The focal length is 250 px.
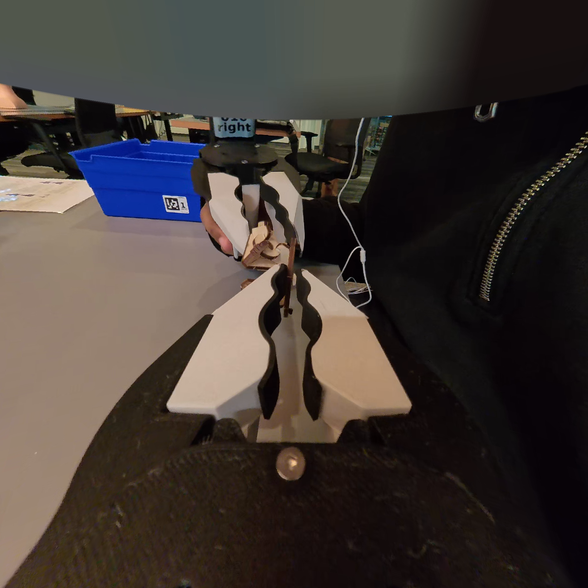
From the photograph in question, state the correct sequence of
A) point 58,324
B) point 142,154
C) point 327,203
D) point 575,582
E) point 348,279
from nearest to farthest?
point 575,582, point 58,324, point 327,203, point 348,279, point 142,154

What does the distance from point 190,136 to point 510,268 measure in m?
1.988

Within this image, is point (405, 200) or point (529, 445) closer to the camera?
point (529, 445)

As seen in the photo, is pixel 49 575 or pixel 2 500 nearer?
pixel 49 575

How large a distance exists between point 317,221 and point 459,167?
182 mm

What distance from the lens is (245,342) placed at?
0.274 ft

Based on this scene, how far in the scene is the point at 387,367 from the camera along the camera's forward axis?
0.075 m

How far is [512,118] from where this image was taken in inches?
6.27

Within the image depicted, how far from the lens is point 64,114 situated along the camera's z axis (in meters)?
1.920

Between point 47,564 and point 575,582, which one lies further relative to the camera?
point 575,582

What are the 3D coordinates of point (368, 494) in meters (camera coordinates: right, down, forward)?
(0.014, 0.037, 0.046)

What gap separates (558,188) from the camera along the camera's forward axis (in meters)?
0.142

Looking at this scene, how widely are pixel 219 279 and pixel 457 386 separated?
0.275 meters

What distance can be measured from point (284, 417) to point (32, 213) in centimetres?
57.0

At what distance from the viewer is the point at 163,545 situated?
41 millimetres

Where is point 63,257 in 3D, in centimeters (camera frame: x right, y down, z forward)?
(-31.1, -5.0, 34.1)

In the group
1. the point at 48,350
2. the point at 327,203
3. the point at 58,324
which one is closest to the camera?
the point at 48,350

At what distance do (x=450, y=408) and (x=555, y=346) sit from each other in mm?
116

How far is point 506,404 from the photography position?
0.157m

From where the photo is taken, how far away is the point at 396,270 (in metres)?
0.264

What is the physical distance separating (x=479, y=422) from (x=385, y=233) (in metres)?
0.196

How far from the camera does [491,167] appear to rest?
0.587 feet

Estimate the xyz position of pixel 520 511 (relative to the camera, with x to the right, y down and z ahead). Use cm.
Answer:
(13.2, 12.6, 14.7)
